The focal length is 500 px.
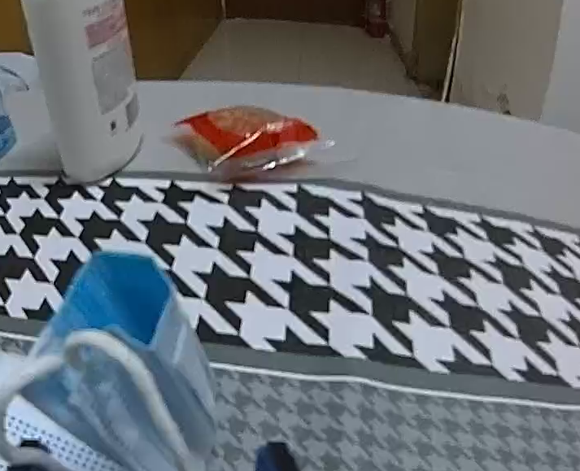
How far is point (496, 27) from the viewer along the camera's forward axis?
1.409m

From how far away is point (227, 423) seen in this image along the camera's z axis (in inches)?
6.41

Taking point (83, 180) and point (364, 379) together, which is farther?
point (83, 180)

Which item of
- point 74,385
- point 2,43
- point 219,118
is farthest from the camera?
point 2,43

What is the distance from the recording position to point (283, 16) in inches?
140.34

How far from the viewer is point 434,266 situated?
24.0 cm

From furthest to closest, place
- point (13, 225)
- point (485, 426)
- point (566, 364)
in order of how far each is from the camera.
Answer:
point (13, 225) > point (566, 364) > point (485, 426)

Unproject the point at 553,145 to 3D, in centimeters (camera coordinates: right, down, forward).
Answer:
(22.8, -8.3, 37.8)

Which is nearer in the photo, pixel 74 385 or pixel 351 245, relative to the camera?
pixel 74 385

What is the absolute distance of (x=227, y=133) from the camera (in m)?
0.287

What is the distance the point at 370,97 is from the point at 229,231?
0.697 feet

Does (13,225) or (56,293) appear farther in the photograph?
(13,225)

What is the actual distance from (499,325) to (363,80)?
101.90 inches

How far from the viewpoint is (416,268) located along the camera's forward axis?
23.7cm

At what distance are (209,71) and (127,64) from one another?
2461mm

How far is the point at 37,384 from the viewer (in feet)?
0.253

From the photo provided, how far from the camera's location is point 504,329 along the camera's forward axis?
211mm

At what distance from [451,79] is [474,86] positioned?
30.1 centimetres

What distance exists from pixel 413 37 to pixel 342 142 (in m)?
2.571

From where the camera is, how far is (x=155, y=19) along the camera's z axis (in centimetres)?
202.6

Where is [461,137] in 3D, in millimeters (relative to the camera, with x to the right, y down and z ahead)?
(132, -76, 358)

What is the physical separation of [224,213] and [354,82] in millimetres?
2499

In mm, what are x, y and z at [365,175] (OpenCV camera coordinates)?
(46, -37, 299)
